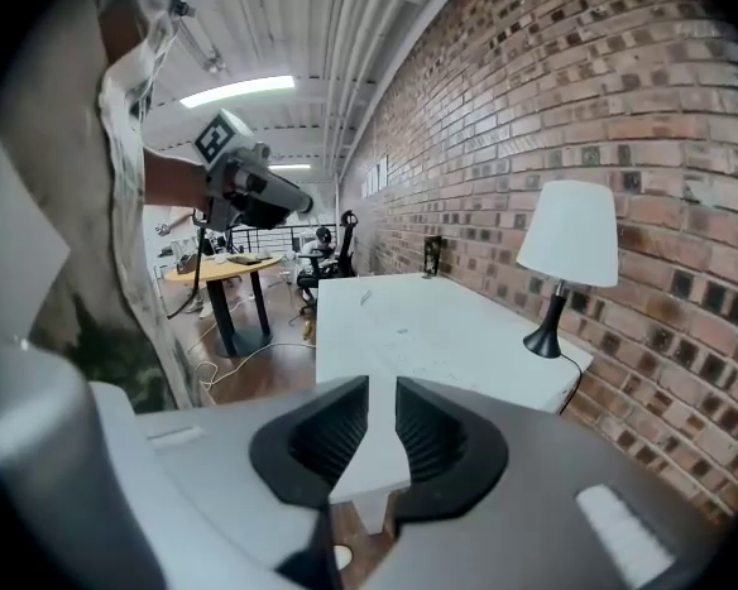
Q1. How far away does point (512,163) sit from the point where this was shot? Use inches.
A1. 16.7 inches

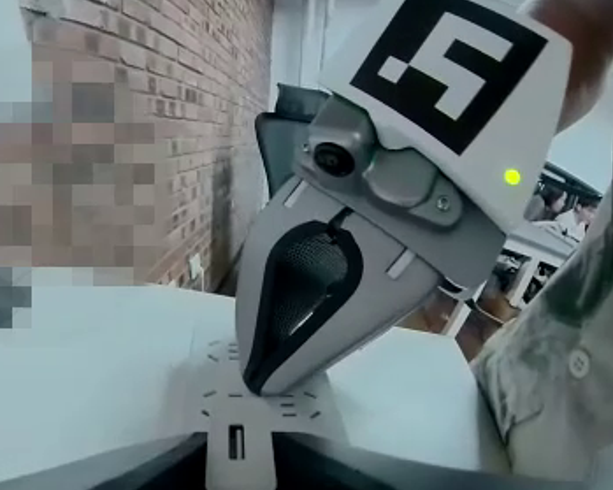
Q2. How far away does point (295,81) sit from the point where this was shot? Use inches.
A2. 90.4 inches

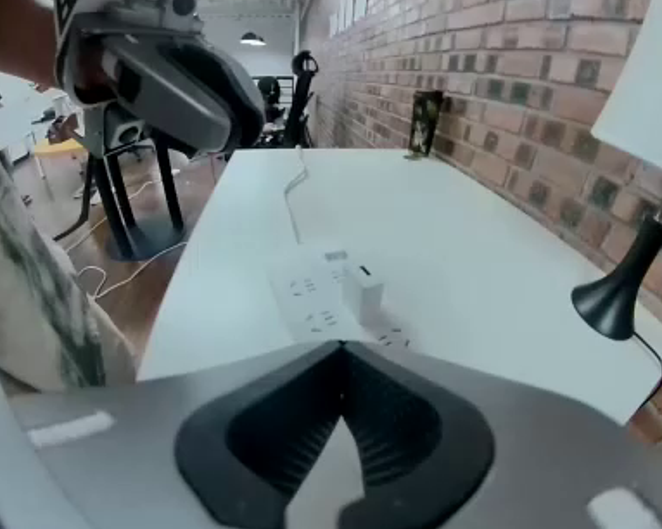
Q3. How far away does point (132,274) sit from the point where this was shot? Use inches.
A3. 46.3 inches

